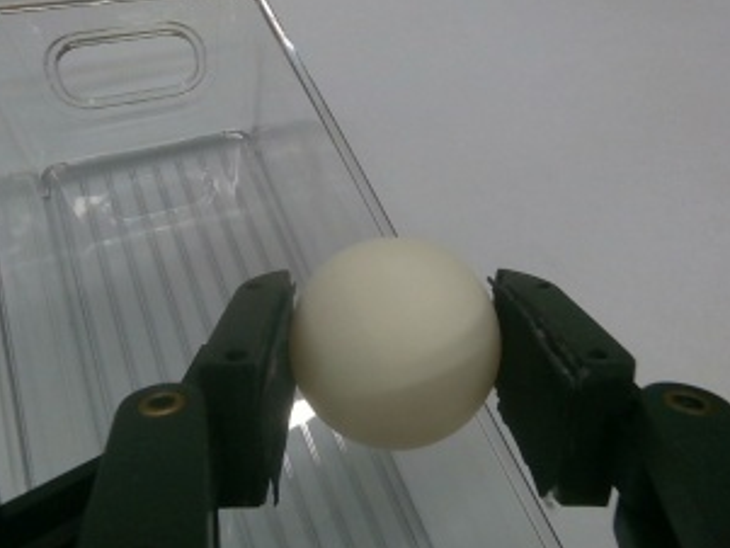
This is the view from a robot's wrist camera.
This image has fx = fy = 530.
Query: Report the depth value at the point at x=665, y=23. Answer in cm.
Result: Close to 36.6 cm.
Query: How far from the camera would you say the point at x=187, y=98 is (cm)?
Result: Its depth is about 25.0 cm.
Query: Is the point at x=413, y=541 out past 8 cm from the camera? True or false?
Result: True.
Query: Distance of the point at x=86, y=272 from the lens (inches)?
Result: Roughly 7.9 in.
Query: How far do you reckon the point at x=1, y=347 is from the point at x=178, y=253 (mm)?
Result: Around 71 mm, point to point.
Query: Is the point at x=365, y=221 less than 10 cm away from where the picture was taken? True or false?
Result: False.
